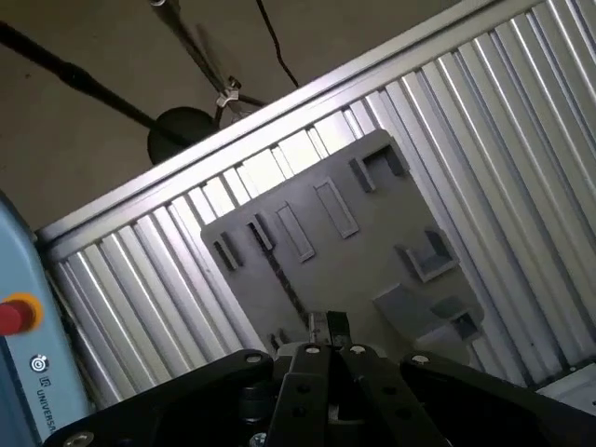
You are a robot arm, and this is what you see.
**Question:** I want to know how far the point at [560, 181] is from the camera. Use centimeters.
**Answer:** About 36.0 centimeters

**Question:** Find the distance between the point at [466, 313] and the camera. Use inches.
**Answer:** About 12.9 inches

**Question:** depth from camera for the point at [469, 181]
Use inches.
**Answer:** About 14.3 inches

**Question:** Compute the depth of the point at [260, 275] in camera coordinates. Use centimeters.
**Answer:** About 35.9 centimeters

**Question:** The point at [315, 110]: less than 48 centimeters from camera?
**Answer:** Yes

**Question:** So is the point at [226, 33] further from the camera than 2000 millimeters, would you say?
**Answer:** No

